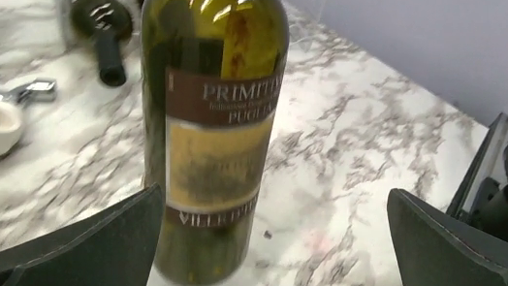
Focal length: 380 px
Suppose the image is cut in two down the middle and only the right piece is saved. Is the white cap near (1, 119) in the saved piece?
[A] no [B] yes
Answer: [A]
Someone named the side of the white cap near (1, 119) that the bottle near (214, 38) is on and got it wrong. Which side did they name, left or right?
[A] left [B] right
Answer: [A]
Relative to the white cap near (1, 119), does the bottle near (214, 38) belong to the background or the foreground of the shot?
[A] the background [B] the foreground
Answer: [B]
Suppose the white cap near (1, 119) and the bottle near (214, 38) traded spots. Would the white cap near (1, 119) then be nearer the camera than the bottle near (214, 38)?
[A] yes [B] no
Answer: [A]
